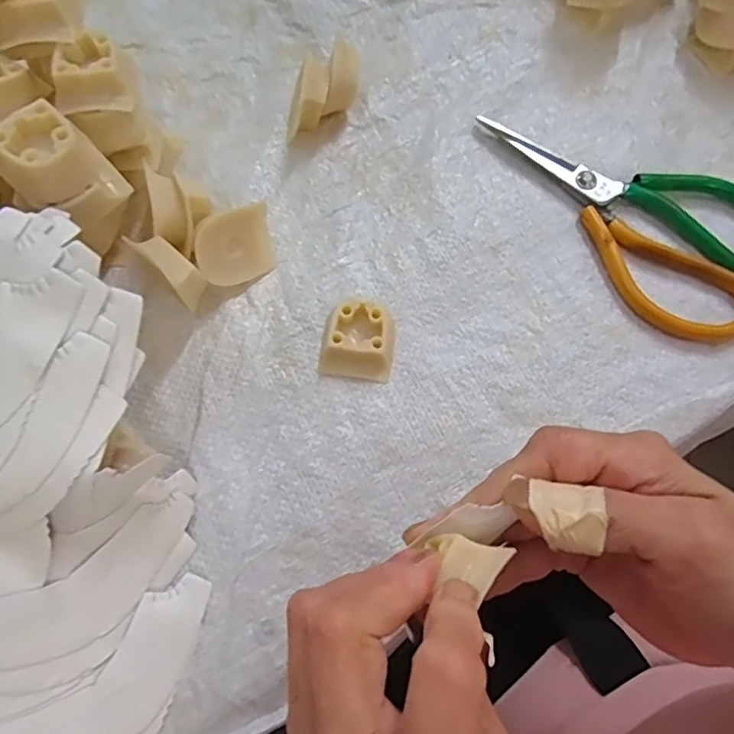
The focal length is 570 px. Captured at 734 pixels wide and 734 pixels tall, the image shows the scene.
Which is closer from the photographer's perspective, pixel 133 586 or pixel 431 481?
pixel 133 586

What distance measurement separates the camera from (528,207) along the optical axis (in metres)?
0.34

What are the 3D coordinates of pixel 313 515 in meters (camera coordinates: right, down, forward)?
(-0.026, 0.074, 0.283)

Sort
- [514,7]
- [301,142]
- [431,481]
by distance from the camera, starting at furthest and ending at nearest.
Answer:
[514,7]
[301,142]
[431,481]

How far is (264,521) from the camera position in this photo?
281mm

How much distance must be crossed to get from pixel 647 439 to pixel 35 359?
8.99 inches

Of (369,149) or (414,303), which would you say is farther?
(369,149)

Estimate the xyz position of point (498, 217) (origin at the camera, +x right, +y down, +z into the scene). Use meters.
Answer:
(0.079, -0.090, 0.342)

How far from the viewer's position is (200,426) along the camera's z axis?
0.29m

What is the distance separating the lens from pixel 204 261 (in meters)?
0.30

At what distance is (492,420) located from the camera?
0.988 feet

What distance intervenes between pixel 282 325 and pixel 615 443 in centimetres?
18.6

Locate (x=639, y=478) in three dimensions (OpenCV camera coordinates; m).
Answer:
(0.090, 0.037, 0.187)

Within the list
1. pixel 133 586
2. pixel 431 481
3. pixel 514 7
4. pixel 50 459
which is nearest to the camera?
pixel 50 459

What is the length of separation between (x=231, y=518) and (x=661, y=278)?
0.893 ft

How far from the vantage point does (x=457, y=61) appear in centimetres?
37.7

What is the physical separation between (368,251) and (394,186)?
0.05 m

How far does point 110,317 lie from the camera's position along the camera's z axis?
0.769 feet

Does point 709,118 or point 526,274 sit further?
point 709,118

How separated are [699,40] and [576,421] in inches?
10.93

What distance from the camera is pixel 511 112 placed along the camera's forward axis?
1.204 feet

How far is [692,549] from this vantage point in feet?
0.56

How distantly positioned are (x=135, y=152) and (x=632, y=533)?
311 mm
